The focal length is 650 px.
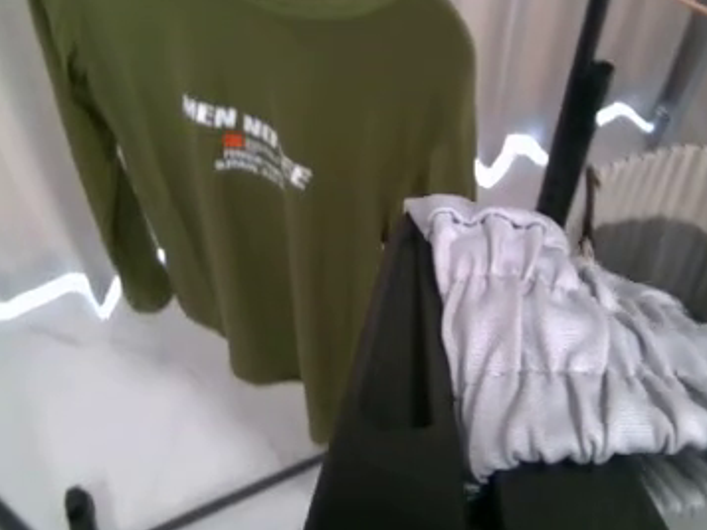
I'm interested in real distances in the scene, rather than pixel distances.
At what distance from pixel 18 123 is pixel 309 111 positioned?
79.4cm

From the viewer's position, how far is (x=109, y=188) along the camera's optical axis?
2.104 ft

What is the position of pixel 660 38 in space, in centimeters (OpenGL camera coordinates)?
(77.7, 57.3, -156.8)

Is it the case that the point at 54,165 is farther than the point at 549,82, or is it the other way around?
the point at 549,82

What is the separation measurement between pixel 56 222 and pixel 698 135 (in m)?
1.460

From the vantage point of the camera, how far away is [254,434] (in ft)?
3.834

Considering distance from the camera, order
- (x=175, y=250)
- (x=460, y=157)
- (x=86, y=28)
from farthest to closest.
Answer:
(x=175, y=250)
(x=86, y=28)
(x=460, y=157)

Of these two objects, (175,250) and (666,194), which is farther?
(666,194)

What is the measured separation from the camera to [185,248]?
0.672 m

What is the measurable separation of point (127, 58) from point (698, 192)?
0.955 m

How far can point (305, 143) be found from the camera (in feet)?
1.625

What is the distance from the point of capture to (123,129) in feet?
1.894

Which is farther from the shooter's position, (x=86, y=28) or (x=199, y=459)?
(x=199, y=459)

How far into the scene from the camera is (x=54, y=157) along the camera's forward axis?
3.728 ft

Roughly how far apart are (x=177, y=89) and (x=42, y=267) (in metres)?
0.933

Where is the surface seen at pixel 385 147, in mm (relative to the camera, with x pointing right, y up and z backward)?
(24, 87, -476)

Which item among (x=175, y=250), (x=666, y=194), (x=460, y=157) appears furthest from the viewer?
(x=666, y=194)

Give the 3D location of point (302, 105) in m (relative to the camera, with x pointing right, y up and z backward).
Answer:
(-0.037, 0.117, -0.473)

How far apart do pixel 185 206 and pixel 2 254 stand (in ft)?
2.603

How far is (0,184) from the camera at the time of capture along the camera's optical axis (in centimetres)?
114.0

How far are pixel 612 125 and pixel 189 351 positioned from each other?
1.250 m

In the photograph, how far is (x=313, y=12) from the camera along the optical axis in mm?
415

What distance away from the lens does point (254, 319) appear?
68.8 cm
